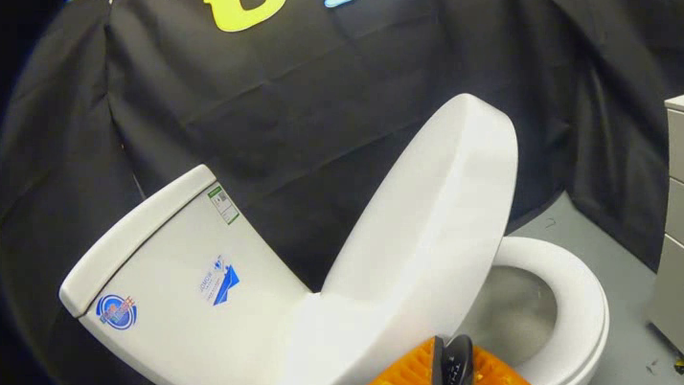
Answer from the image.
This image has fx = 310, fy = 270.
the seat at 576,310 distance from lens (inches):
8.6
Distance (the seat at 576,310, the surface at 409,101) (inches):
33.5
farther one between the surface at 650,183 and the surface at 569,109:
surface at 569,109
